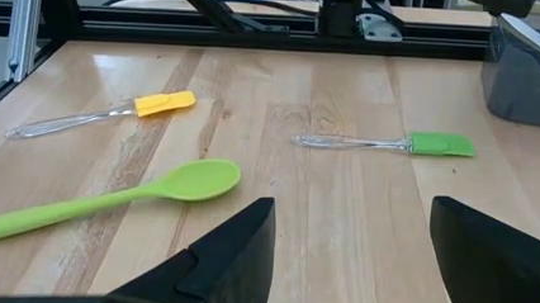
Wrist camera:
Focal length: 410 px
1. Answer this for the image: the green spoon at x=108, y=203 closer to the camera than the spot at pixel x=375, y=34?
Yes.
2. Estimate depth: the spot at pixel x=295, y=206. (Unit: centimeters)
Somewhere near 33.0 centimeters.
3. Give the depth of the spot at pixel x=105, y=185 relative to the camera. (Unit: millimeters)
Roughly 354 millimeters from the viewpoint.
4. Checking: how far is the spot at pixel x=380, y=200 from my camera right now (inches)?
The depth is 13.1 inches.
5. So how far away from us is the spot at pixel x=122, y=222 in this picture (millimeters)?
Roughly 323 millimeters from the viewpoint.
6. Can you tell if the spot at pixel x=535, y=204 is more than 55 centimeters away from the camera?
No.
